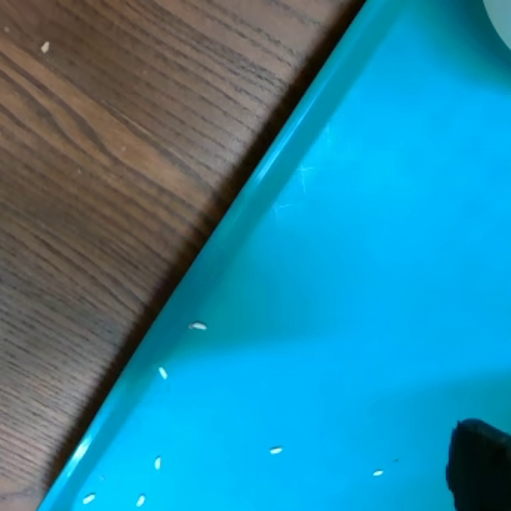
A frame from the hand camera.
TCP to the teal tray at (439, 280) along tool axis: 0.117 m
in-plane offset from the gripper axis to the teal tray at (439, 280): 0.096 m to the right / 0.026 m down
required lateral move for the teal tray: Right
